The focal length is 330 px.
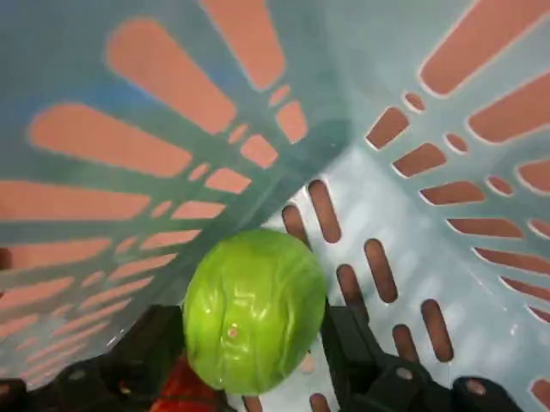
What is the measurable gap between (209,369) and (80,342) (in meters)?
0.09

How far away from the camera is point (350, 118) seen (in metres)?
0.16

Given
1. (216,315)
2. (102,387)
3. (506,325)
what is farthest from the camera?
(506,325)

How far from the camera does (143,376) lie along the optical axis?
9.9cm

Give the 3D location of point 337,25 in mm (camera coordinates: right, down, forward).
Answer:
(15, -47, 83)

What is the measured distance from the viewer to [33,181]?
64mm

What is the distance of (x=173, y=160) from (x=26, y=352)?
107 mm

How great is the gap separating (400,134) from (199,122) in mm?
85

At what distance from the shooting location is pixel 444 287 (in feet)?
0.61

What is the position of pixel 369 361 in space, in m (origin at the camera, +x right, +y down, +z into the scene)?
(0.027, 0.045, 0.098)

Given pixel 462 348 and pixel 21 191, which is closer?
pixel 21 191

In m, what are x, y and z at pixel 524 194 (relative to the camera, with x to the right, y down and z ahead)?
(0.074, -0.005, 0.099)

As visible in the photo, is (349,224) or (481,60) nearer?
(481,60)

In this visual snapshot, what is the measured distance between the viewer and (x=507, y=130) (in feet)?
0.28

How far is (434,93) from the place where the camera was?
0.317ft

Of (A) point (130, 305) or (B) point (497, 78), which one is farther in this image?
(A) point (130, 305)

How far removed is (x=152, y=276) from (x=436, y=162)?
5.87 inches

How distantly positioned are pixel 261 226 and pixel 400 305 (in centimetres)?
9.3

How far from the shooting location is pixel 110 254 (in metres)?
0.12

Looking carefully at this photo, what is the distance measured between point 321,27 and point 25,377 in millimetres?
194

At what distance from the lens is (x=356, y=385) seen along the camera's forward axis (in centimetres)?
9.9

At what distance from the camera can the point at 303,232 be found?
0.647 feet

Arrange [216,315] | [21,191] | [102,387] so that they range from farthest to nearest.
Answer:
[216,315]
[102,387]
[21,191]
